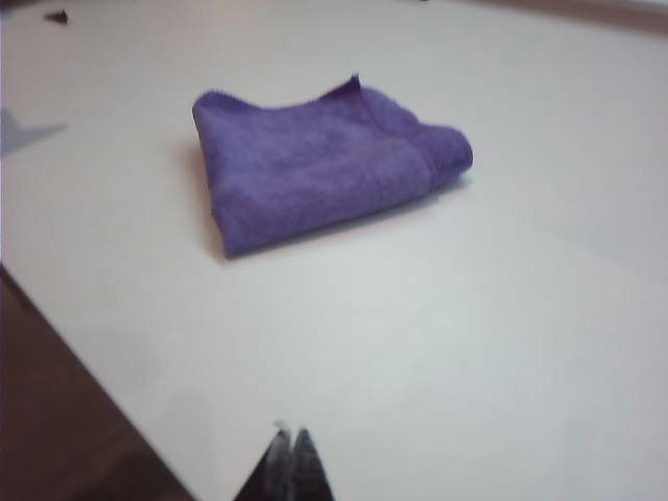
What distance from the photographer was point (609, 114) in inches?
14.95

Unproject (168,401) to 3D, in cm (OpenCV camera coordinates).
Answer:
(-7.3, 6.5, 20.3)

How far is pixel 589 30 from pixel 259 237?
46.4 centimetres

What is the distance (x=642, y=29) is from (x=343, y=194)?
1.481 ft

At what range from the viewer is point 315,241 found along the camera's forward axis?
0.28m

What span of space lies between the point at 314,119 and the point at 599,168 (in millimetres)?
207

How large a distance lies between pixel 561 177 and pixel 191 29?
18.55 inches

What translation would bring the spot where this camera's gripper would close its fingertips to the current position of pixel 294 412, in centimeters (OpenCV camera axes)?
(-1.0, 3.1, 10.4)

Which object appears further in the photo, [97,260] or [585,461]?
[97,260]

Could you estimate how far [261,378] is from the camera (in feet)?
0.70

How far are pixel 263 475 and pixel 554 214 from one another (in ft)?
0.86

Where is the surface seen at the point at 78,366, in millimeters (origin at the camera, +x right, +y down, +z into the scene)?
(-122, 55, 223)

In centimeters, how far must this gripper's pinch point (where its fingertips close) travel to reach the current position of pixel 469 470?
11.3

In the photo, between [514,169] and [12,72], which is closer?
[514,169]

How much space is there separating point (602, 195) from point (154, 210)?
11.33 inches

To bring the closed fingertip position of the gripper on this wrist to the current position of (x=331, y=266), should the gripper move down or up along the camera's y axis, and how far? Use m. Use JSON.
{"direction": "up", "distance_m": 0.027}

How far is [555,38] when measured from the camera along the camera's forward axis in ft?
1.66

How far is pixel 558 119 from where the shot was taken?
14.86 inches

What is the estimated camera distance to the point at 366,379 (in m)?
0.21

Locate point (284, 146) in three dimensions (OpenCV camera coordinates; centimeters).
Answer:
(-4.0, -7.3, 34.0)

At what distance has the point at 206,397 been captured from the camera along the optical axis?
204 millimetres

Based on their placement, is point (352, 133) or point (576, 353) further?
point (352, 133)

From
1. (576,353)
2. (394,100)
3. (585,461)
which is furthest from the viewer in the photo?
(394,100)

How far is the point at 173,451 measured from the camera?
188 millimetres

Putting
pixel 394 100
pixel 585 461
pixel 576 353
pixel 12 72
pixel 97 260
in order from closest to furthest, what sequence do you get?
pixel 585 461 < pixel 576 353 < pixel 97 260 < pixel 394 100 < pixel 12 72

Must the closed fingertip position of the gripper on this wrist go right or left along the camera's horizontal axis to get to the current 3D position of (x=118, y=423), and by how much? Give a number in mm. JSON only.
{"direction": "left", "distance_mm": 84}

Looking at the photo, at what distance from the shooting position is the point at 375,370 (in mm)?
215
